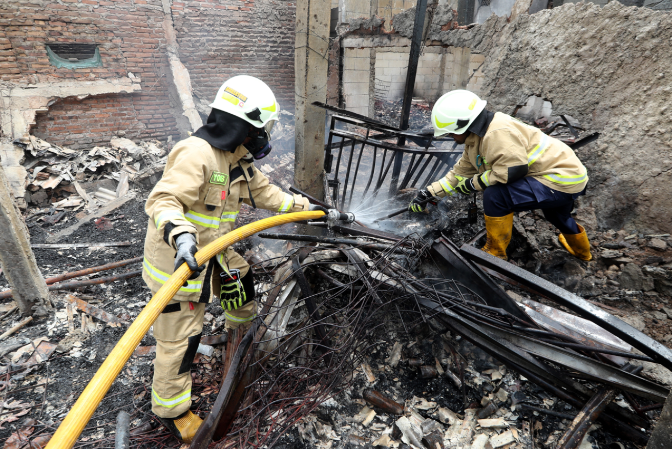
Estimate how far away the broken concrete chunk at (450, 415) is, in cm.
252.1
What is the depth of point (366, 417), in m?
2.559
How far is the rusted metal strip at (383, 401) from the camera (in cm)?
258.8
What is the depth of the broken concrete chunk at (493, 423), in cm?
240.8
